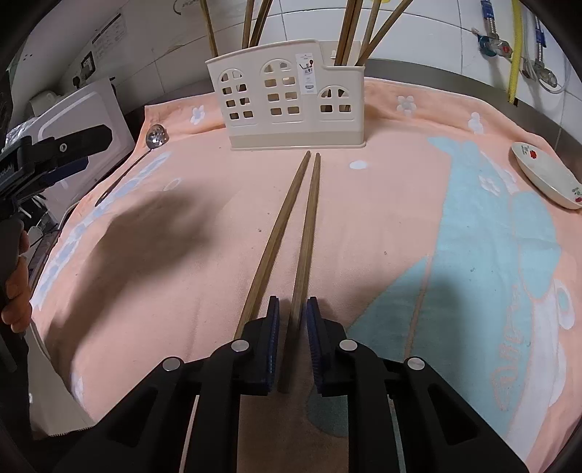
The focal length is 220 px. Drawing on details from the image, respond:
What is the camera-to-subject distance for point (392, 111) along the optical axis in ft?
1.030

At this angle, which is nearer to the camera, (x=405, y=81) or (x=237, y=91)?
(x=237, y=91)

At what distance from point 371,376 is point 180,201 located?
245mm

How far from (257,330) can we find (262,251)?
0.079 meters

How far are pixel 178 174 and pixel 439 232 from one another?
323 millimetres

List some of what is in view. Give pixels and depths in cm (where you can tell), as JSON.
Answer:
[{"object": "small white dish", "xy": [546, 178]}, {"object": "slotted metal spoon", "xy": [156, 137], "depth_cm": 41.1}, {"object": "cream utensil holder", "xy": [291, 106], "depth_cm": 23.0}]

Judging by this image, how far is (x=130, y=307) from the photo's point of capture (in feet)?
0.469

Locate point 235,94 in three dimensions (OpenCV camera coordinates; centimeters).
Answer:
(-6.9, -19.4, 23.0)

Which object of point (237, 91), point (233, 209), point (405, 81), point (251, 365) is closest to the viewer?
point (251, 365)

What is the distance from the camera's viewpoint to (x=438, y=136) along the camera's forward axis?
0.272m

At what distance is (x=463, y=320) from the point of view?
0.103 m

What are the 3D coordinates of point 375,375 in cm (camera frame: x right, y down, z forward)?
(2.8, 4.2, 6.1)

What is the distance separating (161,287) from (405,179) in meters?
0.247

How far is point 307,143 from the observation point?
0.871 ft

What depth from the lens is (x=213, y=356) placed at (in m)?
0.071

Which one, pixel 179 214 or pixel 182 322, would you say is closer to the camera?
pixel 182 322

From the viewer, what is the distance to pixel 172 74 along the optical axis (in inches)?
14.00

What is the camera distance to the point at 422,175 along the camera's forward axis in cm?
20.3
